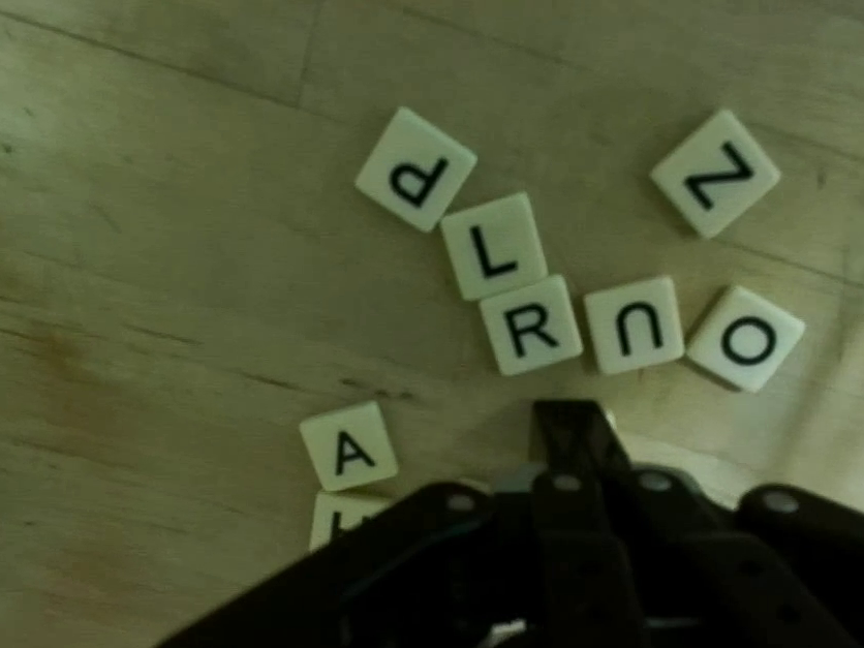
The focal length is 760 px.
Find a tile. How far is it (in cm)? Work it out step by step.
Pixel: (715, 174)
Endpoints: (687, 139), (745, 209)
Apparent size = √((745 - 687)² + (209 - 139)²) = 91 px
Physical size ≈ 1.9 cm
Distance = focal length × physical size / apparent size = 760 × 1.9 / 91 = 15.9 cm
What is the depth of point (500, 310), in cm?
16.3
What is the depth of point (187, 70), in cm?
15.3
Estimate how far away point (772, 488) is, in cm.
12.4
